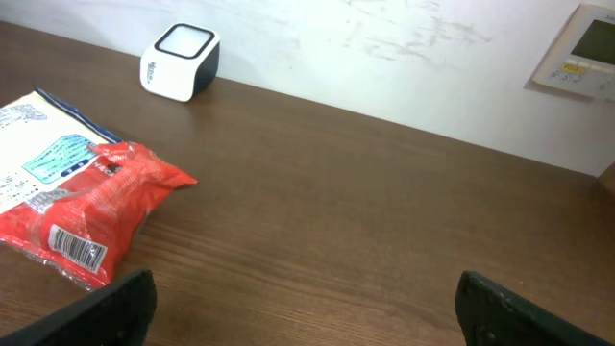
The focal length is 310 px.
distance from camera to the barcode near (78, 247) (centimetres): 22.7
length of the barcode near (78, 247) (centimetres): 4.2
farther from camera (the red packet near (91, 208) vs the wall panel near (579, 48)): wall panel
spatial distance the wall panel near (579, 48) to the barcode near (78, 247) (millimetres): 712
